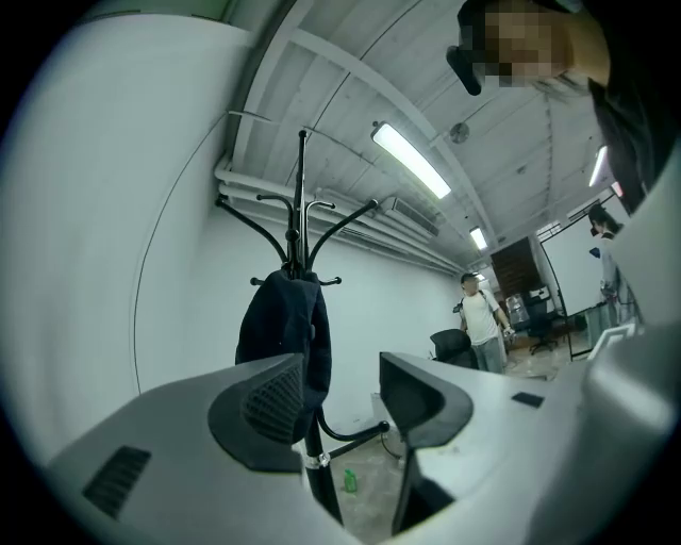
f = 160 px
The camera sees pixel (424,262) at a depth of 3.6 meters.
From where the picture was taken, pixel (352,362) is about 1.6 meters away.
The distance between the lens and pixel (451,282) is 4.5 meters.
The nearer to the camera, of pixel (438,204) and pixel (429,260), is pixel (438,204).
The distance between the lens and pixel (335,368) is 1.5 meters.
